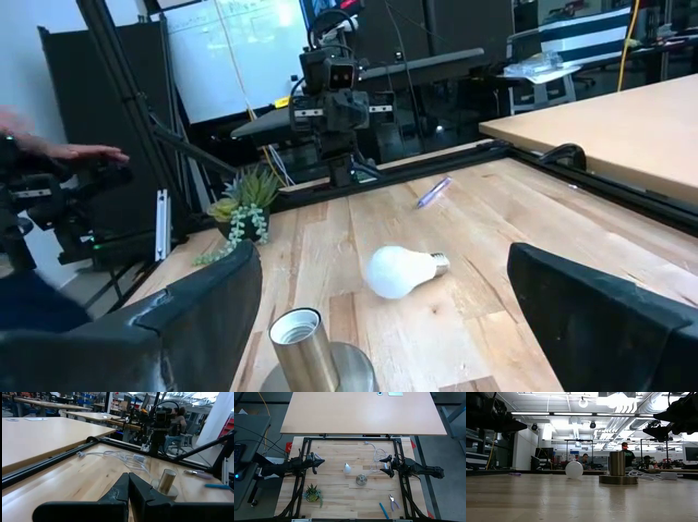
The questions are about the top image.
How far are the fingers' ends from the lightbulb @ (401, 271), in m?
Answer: 0.281 metres.
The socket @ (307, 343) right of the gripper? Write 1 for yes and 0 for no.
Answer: 0
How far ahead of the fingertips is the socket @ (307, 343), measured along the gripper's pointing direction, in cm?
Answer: 9.0 centimetres.
